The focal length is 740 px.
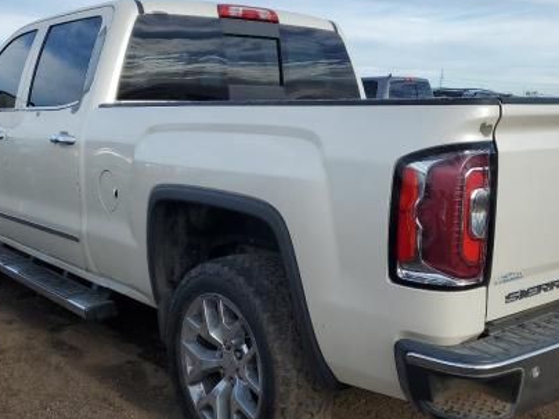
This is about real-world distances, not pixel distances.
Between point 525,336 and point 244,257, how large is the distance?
1194 millimetres

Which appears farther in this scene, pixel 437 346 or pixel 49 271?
pixel 49 271

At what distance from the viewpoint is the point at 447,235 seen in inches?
87.3

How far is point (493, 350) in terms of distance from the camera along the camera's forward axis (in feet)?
7.27

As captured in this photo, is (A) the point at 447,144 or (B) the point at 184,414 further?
(B) the point at 184,414

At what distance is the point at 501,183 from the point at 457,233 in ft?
0.71

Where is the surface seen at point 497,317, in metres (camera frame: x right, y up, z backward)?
(0.71, -0.35, -2.35)

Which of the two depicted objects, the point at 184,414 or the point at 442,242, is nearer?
the point at 442,242

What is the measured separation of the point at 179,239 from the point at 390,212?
147 centimetres

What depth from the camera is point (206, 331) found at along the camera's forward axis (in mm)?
3181

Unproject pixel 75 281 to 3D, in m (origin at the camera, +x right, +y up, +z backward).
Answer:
(-1.23, -0.44, -4.56)

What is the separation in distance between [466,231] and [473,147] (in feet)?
0.84

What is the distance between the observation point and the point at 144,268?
3.61 m

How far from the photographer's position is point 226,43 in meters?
4.35

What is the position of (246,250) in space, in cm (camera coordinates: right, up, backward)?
(-14, -18, -328)

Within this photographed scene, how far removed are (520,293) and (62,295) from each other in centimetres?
269

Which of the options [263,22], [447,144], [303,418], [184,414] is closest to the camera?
[447,144]

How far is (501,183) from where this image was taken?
88.6 inches

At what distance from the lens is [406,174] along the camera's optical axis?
88.3 inches

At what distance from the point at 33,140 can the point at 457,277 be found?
9.99 feet

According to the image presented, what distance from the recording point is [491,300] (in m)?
2.32

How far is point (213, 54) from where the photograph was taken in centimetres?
429

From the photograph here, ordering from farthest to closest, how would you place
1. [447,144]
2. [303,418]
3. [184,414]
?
[184,414], [303,418], [447,144]
